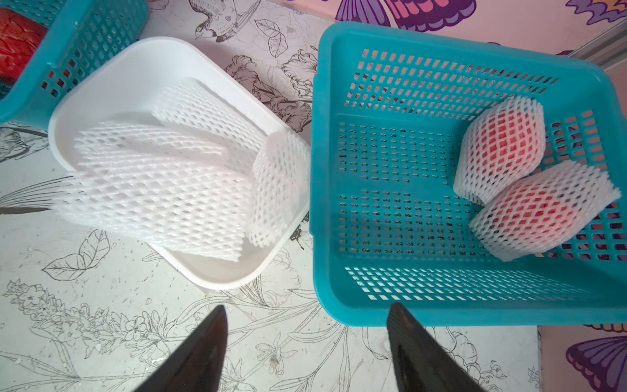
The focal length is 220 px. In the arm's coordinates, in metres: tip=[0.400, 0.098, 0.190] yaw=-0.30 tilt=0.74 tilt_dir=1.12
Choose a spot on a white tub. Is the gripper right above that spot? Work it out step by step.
White tub: at (112, 84)
Going straight down, the gripper lands at: (289, 278)
Offset right in the image ≈ -0.189 m
Offset up in the image ≈ 0.181 m
Image right, in the arm's axes = (cos(yaw), sin(yaw)) = (cos(-0.30), sin(-0.30)) = (0.955, -0.296)
Image up, in the arm's axes = (-sin(yaw), cos(yaw)) = (0.296, 0.955)
Move = offset right × image right + offset up × image up = -0.189 × (0.955, -0.296) + 0.181 × (0.296, 0.955) = (-0.127, 0.229) m
New position = tip + move = (0.400, 0.098) + (-0.127, 0.229) = (0.273, 0.327) m
Distance to move = √((-0.127)² + 0.229²) = 0.262 m
Lined up (within 0.02 m)? 0.262 ≥ 0.02, so no
